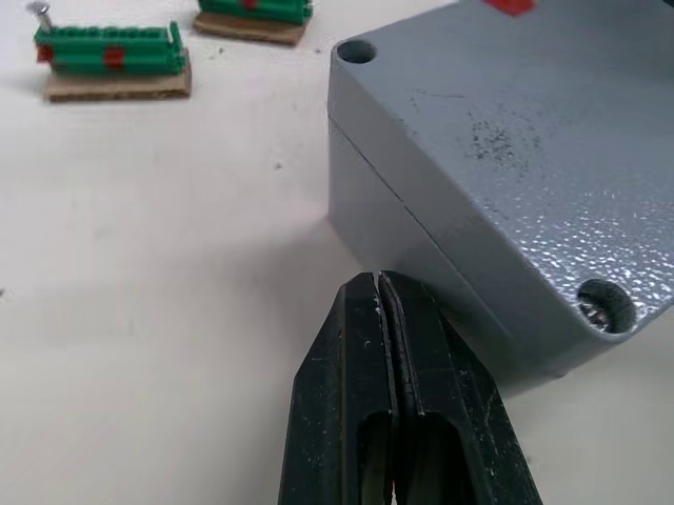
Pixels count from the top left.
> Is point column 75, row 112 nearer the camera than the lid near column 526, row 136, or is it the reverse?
The lid near column 526, row 136
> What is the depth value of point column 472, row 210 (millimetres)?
Roughly 67mm
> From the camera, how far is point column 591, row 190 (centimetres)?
Roughly 7.1cm
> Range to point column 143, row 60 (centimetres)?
Roughly 14.4cm
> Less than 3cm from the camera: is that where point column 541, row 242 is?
No
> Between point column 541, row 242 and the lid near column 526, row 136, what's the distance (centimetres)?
Roughly 2.2cm
